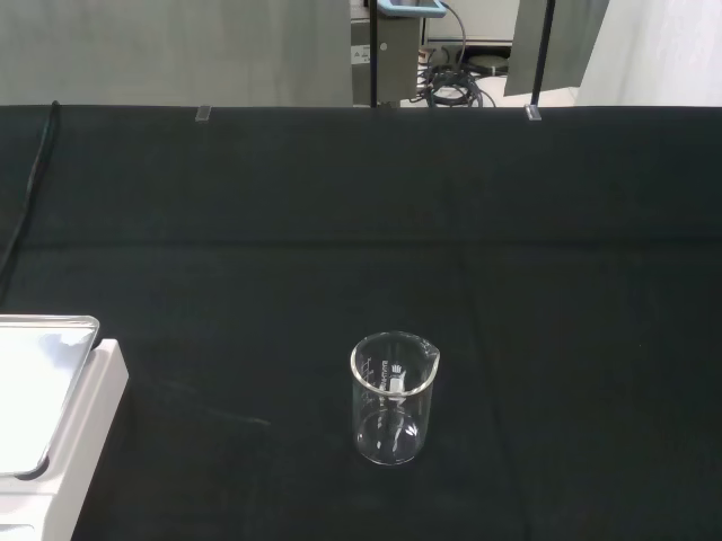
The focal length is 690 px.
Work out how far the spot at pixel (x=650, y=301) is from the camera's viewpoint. 29.1 inches
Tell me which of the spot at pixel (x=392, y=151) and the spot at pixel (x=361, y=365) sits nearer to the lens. The spot at pixel (x=361, y=365)
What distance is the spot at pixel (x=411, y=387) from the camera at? 22.8 inches
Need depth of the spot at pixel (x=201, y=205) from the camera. 33.3 inches
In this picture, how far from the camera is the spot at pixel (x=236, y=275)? 29.5 inches
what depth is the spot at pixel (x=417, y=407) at 21.3 inches
